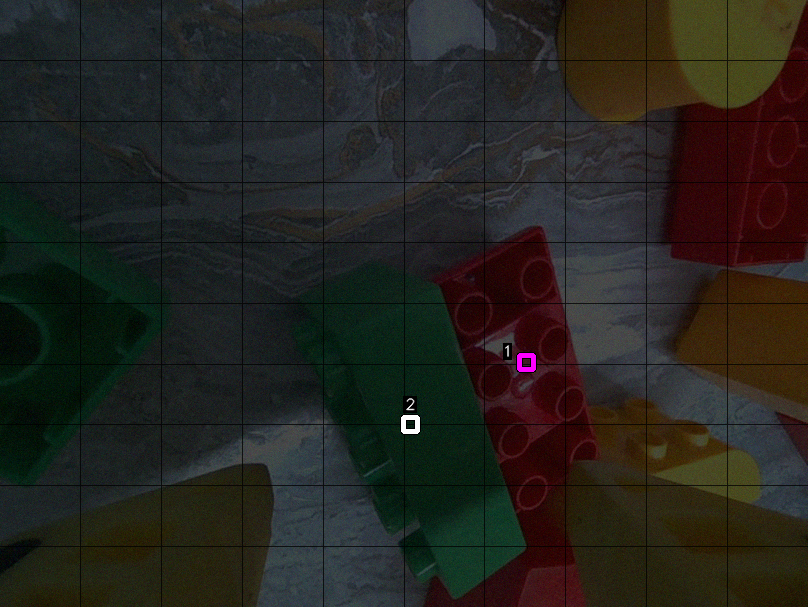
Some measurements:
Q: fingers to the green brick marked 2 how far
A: I estimate 0.7 inches.
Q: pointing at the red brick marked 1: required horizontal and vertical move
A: Approximately 1.0 inches to the right and 0.5 inches up.
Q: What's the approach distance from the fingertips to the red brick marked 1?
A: I'd say 1.1 inches.
